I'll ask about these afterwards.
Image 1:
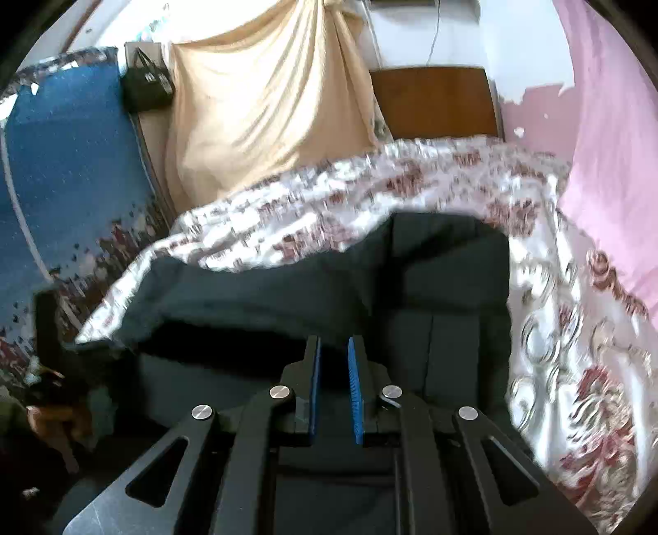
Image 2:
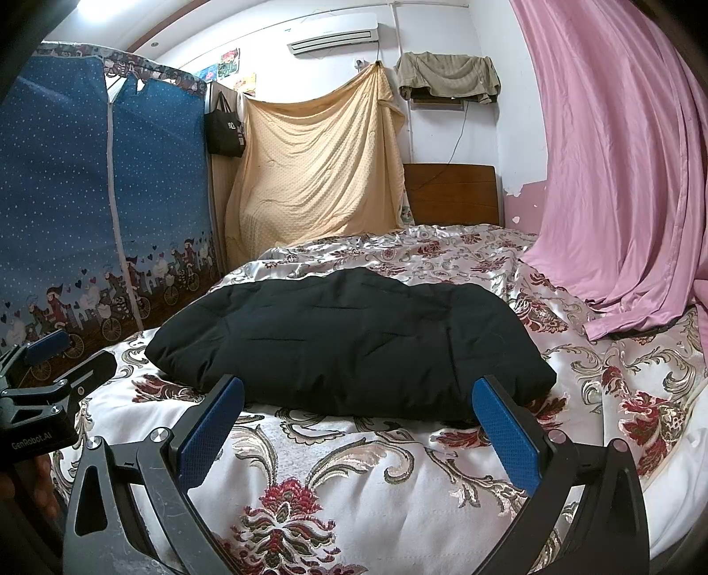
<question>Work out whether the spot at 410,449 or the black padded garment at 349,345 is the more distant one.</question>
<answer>the black padded garment at 349,345</answer>
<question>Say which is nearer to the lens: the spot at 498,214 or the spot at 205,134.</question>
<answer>the spot at 205,134</answer>
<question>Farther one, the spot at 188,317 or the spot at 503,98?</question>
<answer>the spot at 503,98</answer>
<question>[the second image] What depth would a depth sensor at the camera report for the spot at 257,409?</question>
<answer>29.3 centimeters</answer>
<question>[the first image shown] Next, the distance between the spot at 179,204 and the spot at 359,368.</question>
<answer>147.4 centimeters</answer>
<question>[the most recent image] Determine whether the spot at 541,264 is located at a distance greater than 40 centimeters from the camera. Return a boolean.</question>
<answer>true</answer>
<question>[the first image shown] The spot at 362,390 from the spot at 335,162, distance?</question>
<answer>118.1 centimeters</answer>
